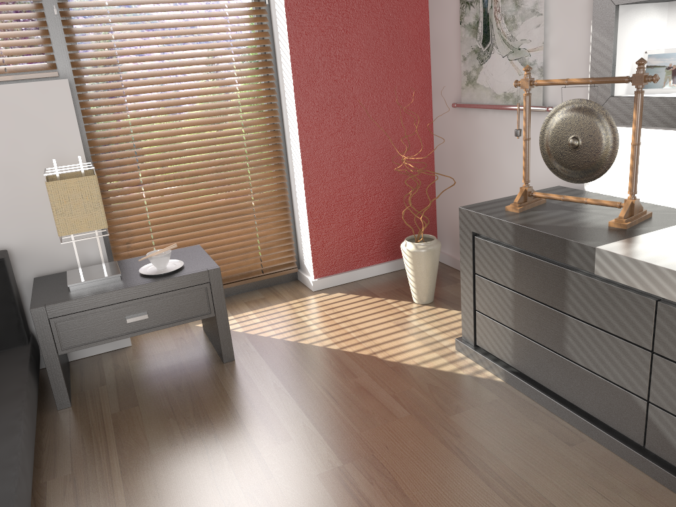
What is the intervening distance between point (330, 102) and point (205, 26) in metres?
0.71

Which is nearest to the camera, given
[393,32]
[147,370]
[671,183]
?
[671,183]

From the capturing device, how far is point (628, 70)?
84.7 inches

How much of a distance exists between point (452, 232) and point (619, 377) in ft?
5.58

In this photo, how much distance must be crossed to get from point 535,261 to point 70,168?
1.74 meters

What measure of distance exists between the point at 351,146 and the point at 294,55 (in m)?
0.54

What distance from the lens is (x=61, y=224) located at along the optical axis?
87.1 inches

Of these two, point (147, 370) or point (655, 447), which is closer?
point (655, 447)

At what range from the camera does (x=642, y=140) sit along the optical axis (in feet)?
6.85

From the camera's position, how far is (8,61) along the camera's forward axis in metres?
2.50

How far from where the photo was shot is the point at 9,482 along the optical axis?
1.55 m

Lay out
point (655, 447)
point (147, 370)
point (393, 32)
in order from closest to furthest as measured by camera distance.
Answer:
point (655, 447)
point (147, 370)
point (393, 32)

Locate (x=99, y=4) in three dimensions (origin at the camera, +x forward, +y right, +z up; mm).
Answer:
(2585, -1054, 1098)

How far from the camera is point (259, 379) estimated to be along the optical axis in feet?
7.64

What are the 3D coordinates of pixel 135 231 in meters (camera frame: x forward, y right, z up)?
(2.90, -1.00, 0.11)

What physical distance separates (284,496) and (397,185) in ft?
6.44

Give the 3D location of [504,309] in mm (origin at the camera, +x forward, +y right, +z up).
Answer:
(2096, 597, -202)

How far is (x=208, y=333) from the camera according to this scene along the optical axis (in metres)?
2.68

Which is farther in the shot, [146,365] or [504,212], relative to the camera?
[146,365]

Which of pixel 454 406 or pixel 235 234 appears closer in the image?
pixel 454 406

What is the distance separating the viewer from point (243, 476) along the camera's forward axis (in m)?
1.78

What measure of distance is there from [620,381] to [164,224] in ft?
7.16

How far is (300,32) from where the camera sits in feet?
9.24
